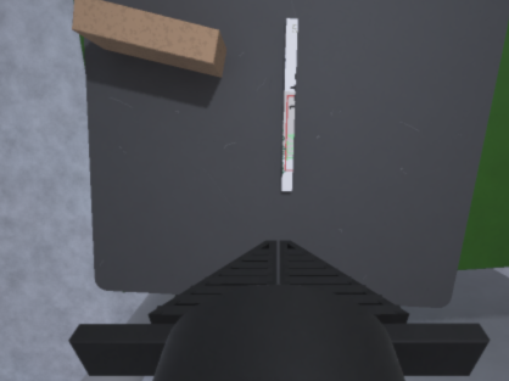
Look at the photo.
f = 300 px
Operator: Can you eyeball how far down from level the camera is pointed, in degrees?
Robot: about 81°
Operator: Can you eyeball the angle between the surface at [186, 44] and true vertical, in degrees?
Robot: about 90°
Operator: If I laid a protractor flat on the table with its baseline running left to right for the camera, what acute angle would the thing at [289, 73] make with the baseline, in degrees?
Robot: about 89°
